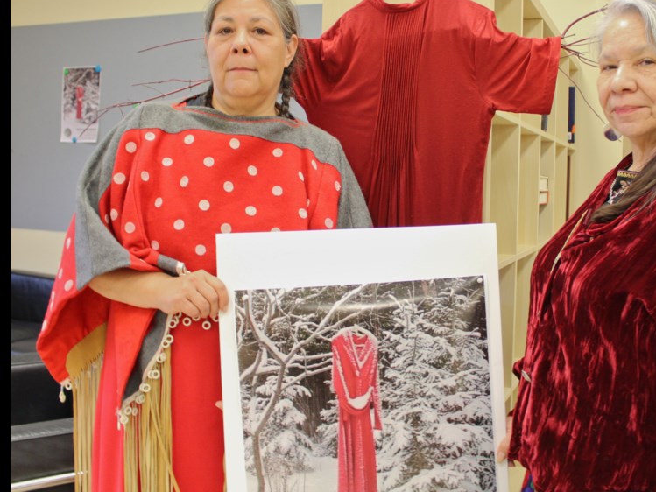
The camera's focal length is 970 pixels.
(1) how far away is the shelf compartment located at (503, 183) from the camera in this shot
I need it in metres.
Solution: About 2.52 meters.
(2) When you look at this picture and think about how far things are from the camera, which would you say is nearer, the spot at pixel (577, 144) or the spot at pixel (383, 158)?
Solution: That would be the spot at pixel (383, 158).
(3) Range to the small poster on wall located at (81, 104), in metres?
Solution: 3.92 meters from the camera.
